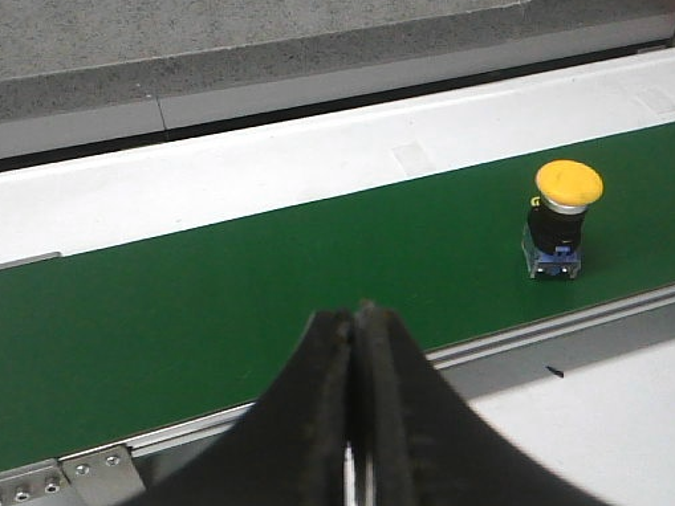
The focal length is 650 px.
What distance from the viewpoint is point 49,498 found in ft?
1.355

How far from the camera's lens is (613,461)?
41.4 cm

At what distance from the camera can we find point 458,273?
1.413ft

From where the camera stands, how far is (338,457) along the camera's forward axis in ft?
0.257

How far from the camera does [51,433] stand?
1.204 ft

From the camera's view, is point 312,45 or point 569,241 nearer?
point 569,241

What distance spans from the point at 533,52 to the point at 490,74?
52mm

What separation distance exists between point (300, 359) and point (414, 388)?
19mm

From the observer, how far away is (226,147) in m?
0.637

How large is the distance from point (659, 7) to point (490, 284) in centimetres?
45.5

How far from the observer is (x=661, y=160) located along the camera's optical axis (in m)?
0.495

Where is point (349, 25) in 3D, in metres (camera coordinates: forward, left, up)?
(0.602, -0.011, 0.215)

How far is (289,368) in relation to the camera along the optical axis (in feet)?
0.317

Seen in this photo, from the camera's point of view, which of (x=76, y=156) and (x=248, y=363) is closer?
(x=248, y=363)

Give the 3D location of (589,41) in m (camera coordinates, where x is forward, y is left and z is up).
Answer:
(0.701, -0.278, 0.233)

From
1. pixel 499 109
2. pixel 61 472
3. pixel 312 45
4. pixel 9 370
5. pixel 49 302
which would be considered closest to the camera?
pixel 61 472

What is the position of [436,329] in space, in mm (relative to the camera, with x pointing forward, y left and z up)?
(402, -61, -47)

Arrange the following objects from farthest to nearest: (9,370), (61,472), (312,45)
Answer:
(312,45), (9,370), (61,472)

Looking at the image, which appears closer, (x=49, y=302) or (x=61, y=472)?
(x=61, y=472)

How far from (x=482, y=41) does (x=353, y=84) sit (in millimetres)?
138

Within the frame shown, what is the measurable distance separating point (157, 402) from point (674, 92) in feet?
1.979

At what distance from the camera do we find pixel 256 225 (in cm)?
46.9

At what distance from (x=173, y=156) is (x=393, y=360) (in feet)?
1.871
